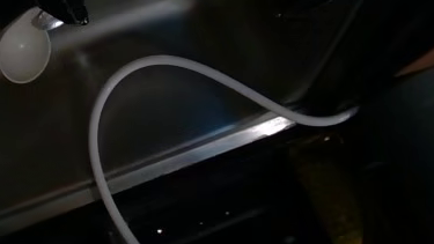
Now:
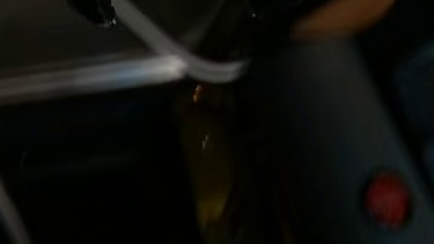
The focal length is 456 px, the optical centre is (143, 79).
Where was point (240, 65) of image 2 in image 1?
[348, 113]
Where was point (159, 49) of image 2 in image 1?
[265, 115]
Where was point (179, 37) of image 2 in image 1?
[283, 100]
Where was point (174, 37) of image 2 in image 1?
[277, 102]
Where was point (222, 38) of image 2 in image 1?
[329, 92]
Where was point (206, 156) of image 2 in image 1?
[333, 199]
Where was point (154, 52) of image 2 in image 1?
[264, 115]
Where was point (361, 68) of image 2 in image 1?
out of view
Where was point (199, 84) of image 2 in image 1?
[310, 133]
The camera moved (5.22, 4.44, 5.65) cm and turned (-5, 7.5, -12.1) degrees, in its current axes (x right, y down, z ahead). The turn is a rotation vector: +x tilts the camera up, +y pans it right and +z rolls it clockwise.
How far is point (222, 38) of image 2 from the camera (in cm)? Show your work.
Match in image 1: (329, 92)
Lens distortion: small
Corrected for the turn = (329, 92) rotated by (5, -7.5, 12.1) degrees = (260, 84)
Disparity in y = 84 − 38 = 46 px
Pixels from centre = 84 − 79 = 5 px
Depth = (focal length × move down − pixels from centre × move ahead) ÷ disparity = (456 × 4.44 − 5 × 5.65) ÷ 46 = (2024.64 − 28.25) ÷ 46 = 1996.39 ÷ 46 = 43.4 cm
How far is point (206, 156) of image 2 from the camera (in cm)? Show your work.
Match in image 1: (333, 199)
Lens distortion: small
Corrected for the turn = (333, 199) rotated by (5, -7.5, 12.1) degrees = (240, 182)
Disparity in x = 240 − 206 = 34 px
Pixels from centre = 240 − 143 = 97 px
Depth = (focal length × move right − pixels from centre × move ahead) ÷ disparity = (456 × 5.22 − 97 × 5.65) ÷ 34 = (2380.32 − 548.05) ÷ 34 = 1832.27 ÷ 34 = 53.9 cm
